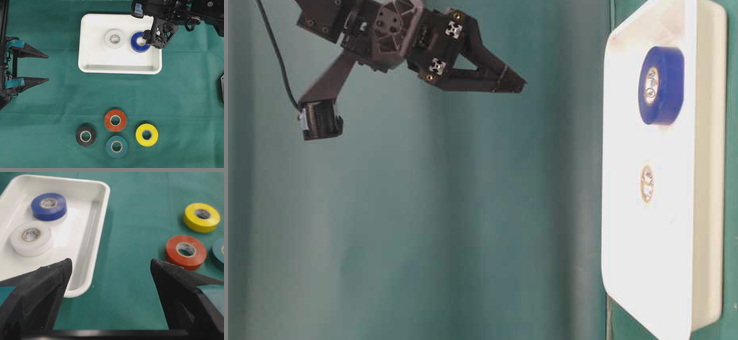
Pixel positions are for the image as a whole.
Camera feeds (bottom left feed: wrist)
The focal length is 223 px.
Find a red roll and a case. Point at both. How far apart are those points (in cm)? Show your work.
Red roll: at (173, 250), depth: about 41.5 cm
Case: at (98, 214), depth: about 46.8 cm
Difference across the image: about 16.2 cm
Depth difference = 46.8 - 41.5 = 5.3 cm
Total distance = sqrt(difference across the image^2 + depth difference^2) = sqrt(16.2^2 + 5.3^2) = 17.0 cm
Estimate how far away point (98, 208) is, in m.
0.506
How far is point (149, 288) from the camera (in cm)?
38.5
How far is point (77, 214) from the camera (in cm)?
49.6
